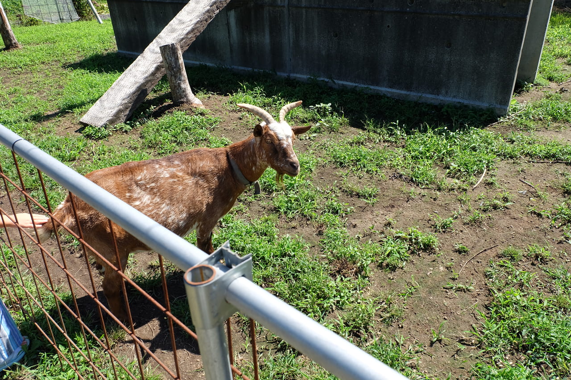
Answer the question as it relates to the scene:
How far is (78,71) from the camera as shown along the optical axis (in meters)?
10.3

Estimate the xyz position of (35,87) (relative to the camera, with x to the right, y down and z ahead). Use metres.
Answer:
(-5.36, -2.20, 9.48)

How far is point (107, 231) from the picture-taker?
322 cm

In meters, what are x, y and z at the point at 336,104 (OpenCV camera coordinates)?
(0.85, -1.44, 7.44)

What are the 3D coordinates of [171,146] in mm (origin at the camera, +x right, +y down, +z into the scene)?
(-1603, -611, 6254)

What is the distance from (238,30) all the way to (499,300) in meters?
7.60

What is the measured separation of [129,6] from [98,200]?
1134 cm

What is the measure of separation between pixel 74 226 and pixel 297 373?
196 centimetres

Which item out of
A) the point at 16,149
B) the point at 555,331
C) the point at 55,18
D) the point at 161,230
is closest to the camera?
the point at 161,230

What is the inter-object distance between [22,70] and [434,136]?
10053 millimetres

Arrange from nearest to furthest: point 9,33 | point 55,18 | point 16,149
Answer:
point 16,149, point 9,33, point 55,18

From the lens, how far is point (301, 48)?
8.48 meters

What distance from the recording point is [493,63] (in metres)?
6.61

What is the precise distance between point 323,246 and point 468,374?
1760mm

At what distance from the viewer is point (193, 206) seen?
373 centimetres

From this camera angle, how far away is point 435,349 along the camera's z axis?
3.27 metres

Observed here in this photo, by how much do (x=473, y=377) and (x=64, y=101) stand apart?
8.08 m

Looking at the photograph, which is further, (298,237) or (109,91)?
(109,91)

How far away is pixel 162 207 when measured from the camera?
357 centimetres

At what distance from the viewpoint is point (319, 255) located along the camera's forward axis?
427 centimetres

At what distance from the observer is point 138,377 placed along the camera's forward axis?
10.2 feet

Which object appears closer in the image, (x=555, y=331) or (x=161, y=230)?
(x=161, y=230)

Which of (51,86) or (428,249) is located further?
(51,86)
